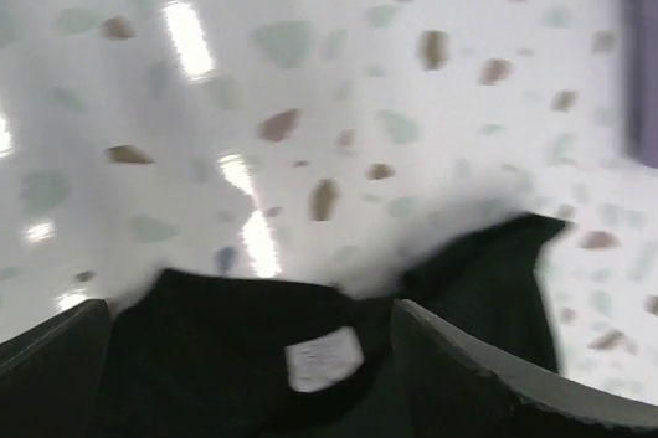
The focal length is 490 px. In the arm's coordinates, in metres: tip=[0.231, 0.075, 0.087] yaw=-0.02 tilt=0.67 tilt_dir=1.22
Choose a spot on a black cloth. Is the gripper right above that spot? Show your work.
Black cloth: pixel (201, 437)
Spot straight below the gripper: (209, 245)
Gap right in the image ≈ -0.007 m
Gap up in the image ≈ -0.100 m
Image right, in the arm's axes = (cos(yaw), sin(yaw)) = (cos(-0.02), sin(-0.02)) = (1.000, -0.020)
Image up, in the arm's axes = (-sin(yaw), cos(yaw)) = (0.020, 1.000)
Move = gap right * image right + gap up * image up = -0.007 * (1.000, -0.020) + (-0.100) * (0.020, 1.000) = (-0.009, -0.100) m
Target = tip + move = (0.231, 0.075) + (-0.009, -0.100) = (0.222, -0.025) m
Distance to move = sqrt((-0.009)^2 + (-0.100)^2) = 0.100 m
Lined up (within 0.02 m)? 0.100 >= 0.02, so no
